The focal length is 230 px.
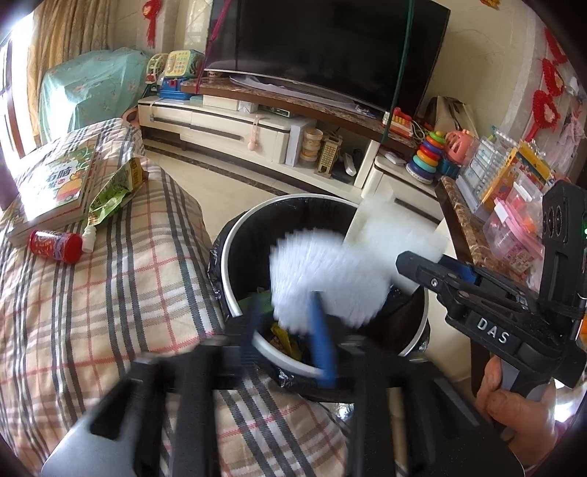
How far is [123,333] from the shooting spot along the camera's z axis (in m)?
0.14

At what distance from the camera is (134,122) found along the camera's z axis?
1.21 m

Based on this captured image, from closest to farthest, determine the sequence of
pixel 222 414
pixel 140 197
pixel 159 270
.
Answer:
pixel 222 414
pixel 159 270
pixel 140 197

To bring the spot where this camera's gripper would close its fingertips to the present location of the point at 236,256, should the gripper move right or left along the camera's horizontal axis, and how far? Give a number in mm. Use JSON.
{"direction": "left", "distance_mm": 41}

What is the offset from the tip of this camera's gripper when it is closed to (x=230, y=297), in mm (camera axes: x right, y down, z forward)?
(-37, 5, 26)

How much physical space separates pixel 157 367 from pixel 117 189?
255 mm

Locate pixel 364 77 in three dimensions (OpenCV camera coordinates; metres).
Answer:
(0.382, -0.763, 0.798)

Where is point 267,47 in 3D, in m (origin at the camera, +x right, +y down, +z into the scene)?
(-0.080, -1.028, 0.875)

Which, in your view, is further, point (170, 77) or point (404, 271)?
point (170, 77)

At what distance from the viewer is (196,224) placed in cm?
26.9

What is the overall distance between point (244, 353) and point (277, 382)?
89mm

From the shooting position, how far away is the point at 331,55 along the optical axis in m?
0.79

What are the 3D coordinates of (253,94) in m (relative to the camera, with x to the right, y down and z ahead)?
(-0.135, -0.695, 0.902)

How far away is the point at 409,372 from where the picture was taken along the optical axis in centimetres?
6.0

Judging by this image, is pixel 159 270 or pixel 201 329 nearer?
pixel 201 329

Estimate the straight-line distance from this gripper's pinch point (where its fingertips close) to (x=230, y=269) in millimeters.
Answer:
65

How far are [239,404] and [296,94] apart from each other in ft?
3.69

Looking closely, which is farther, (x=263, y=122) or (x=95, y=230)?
(x=263, y=122)

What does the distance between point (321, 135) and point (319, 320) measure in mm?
1034

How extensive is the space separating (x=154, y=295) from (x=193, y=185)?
1019 mm

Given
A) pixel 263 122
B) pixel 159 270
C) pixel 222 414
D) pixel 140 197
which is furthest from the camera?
pixel 263 122

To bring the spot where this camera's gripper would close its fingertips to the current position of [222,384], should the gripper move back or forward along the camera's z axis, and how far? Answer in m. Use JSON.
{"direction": "back", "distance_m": 0.063}

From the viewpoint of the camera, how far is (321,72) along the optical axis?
873 millimetres

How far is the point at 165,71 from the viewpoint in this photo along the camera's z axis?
3.365 feet

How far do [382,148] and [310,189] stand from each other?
1.367 feet

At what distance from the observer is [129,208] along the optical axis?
229 mm

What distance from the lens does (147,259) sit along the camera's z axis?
18.8cm
